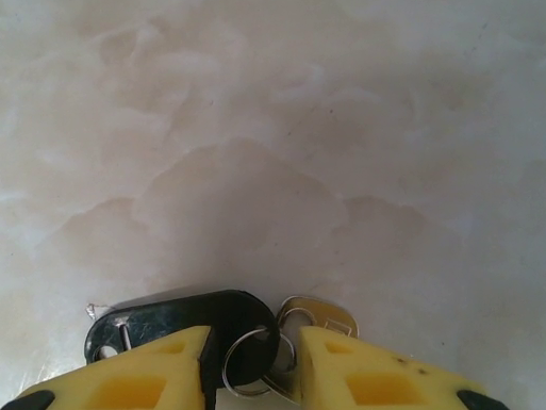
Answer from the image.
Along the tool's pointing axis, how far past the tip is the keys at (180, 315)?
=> 0.8 cm
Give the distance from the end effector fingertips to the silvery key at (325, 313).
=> 1.9 cm
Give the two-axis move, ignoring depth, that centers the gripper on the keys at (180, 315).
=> Left: 1.8 cm; up: 0.2 cm
